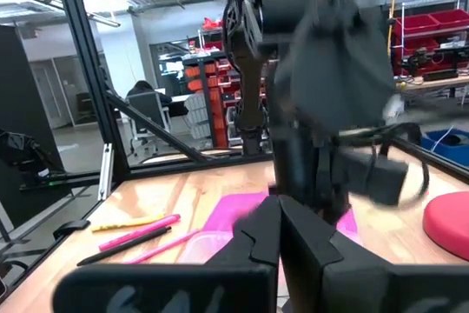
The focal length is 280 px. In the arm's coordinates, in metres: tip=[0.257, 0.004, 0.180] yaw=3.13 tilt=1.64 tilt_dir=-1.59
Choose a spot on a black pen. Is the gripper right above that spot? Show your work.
Black pen: at (110, 252)
Going straight down, the gripper lands: below the image
Error right in the image ≈ -0.252 m
Error up in the image ≈ 0.269 m
Image right, in the arm's axes = (cos(yaw), sin(yaw)) = (cos(3.13), sin(3.13)) = (-1.000, 0.012)
Image up, in the arm's axes = (-sin(yaw), cos(yaw)) = (-0.012, -1.000)
Move = error right × image right + error up × image up = -0.252 × (-1.000, 0.012) + 0.269 × (-0.012, -1.000) = (0.249, -0.272) m
Target = tip + move = (0.257, 0.004) + (0.249, -0.272) = (0.506, -0.268) m
Distance to move = √(0.249² + (-0.272)²) = 0.369 m
Lined up (within 0.02 m)? 0.369 ≥ 0.02, so no
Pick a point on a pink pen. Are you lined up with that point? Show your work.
Pink pen: at (172, 218)
Going straight down, the gripper lands: below the image
Error right in the image ≈ -0.175 m
Error up in the image ≈ 0.345 m
Image right, in the arm's axes = (cos(yaw), sin(yaw)) = (cos(3.13), sin(3.13)) = (-1.000, 0.012)
Image up, in the arm's axes = (-sin(yaw), cos(yaw)) = (-0.012, -1.000)
Move = error right × image right + error up × image up = -0.175 × (-1.000, 0.012) + 0.345 × (-0.012, -1.000) = (0.171, -0.347) m
Target = tip + move = (0.257, 0.004) + (0.171, -0.347) = (0.428, -0.343) m
Distance to move = √(0.171² + (-0.347)²) = 0.387 m
Lined up (within 0.02 m)? 0.387 ≥ 0.02, so no
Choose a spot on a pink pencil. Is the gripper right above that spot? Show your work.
Pink pencil: at (181, 239)
Going straight down, the gripper lands: below the image
Error right in the image ≈ -0.144 m
Error up in the image ≈ 0.281 m
Image right, in the arm's axes = (cos(yaw), sin(yaw)) = (cos(3.13), sin(3.13)) = (-1.000, 0.012)
Image up, in the arm's axes = (-sin(yaw), cos(yaw)) = (-0.012, -1.000)
Move = error right × image right + error up × image up = -0.144 × (-1.000, 0.012) + 0.281 × (-0.012, -1.000) = (0.141, -0.283) m
Target = tip + move = (0.257, 0.004) + (0.141, -0.283) = (0.398, -0.279) m
Distance to move = √(0.141² + (-0.283)²) = 0.316 m
Lined up (within 0.02 m)? 0.316 ≥ 0.02, so no
